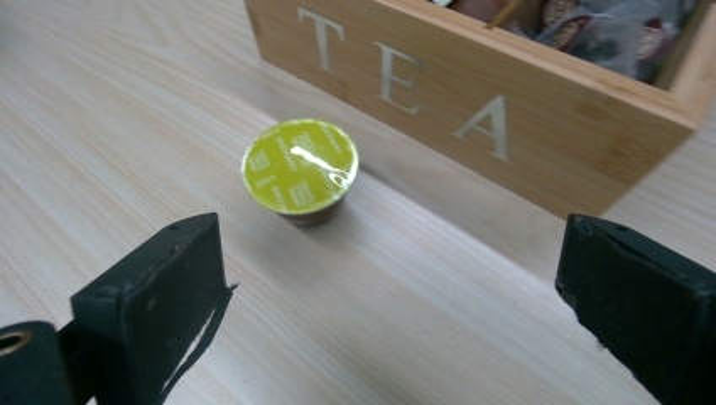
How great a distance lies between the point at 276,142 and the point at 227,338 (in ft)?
0.300

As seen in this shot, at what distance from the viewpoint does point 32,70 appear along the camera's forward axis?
26.6cm

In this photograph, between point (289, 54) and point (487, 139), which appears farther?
point (289, 54)

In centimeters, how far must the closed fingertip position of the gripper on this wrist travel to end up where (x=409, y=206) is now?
8.4

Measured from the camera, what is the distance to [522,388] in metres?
0.150

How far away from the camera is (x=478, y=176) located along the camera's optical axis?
0.203 metres

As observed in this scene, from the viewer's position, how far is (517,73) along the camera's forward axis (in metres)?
0.145

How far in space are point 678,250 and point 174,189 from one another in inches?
10.30

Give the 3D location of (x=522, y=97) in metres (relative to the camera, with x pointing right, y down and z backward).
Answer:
(0.068, -0.044, -0.151)

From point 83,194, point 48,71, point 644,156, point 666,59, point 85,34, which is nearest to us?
point 644,156

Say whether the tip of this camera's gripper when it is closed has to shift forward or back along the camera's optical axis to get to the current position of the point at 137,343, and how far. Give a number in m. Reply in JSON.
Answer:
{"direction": "back", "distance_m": 0.053}

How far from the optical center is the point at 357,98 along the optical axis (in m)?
0.224

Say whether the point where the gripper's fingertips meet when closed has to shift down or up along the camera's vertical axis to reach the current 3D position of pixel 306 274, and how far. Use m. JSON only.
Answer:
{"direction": "down", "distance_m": 0.028}

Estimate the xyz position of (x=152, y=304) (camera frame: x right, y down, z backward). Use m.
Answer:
(-0.035, 0.018, -0.063)

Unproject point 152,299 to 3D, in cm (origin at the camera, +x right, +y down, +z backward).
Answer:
(-3.5, 1.7, -6.2)

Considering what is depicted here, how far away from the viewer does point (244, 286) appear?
6.93 inches

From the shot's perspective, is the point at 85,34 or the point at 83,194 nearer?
the point at 83,194

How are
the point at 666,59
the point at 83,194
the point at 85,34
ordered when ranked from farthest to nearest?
1. the point at 85,34
2. the point at 83,194
3. the point at 666,59

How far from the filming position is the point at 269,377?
155mm

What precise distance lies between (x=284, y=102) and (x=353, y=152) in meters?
0.092

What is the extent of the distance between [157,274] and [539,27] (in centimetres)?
20.9

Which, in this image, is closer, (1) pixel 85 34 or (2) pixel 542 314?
(2) pixel 542 314

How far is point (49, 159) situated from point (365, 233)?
19.9 cm

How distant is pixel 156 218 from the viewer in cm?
19.7

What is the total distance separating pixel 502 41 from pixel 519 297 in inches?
4.40

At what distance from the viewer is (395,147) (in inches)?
8.46

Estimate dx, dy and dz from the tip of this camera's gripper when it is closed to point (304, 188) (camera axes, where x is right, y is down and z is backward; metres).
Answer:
(-0.031, -0.013, -0.046)
